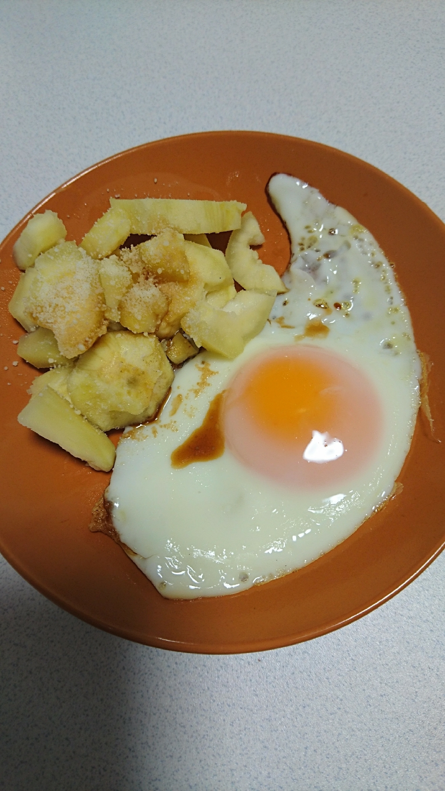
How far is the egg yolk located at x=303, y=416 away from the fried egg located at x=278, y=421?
~0.7cm
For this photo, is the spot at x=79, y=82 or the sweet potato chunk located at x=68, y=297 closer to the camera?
The sweet potato chunk located at x=68, y=297 is nearer.
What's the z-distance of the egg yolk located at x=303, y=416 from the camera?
It's 13.7cm away.
